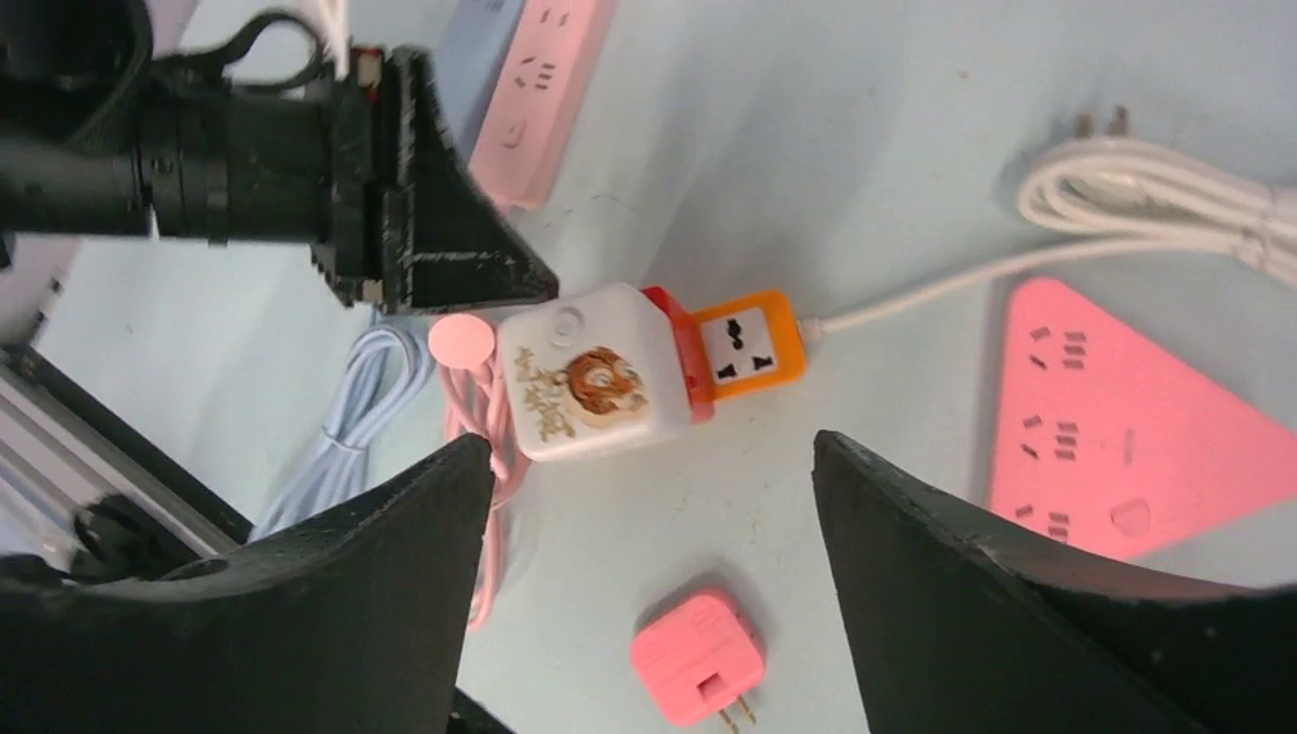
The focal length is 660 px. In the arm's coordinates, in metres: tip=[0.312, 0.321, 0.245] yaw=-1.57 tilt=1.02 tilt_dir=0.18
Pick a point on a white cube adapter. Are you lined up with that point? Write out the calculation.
White cube adapter: at (589, 375)
Going straight down, the gripper lands at: (769, 444)
Error right in the picture ≈ -0.044 m
Error up in the picture ≈ 0.023 m
Picture right, in the arm's axes = (cos(yaw), sin(yaw)) = (cos(-1.57), sin(-1.57)) = (0.001, -1.000)
Picture up, in the arm's axes = (-sin(yaw), cos(yaw)) = (1.000, 0.001)
Move = error right × picture right + error up × picture up = -0.044 × (0.001, -1.000) + 0.023 × (1.000, 0.001) = (0.023, 0.044) m
Target = tip + move = (0.312, 0.321) + (0.023, 0.044) = (0.335, 0.365) m
Length of the move = √(0.023² + 0.044²) = 0.050 m
Lined up (within 0.02 m)? 0.050 ≥ 0.02, so no
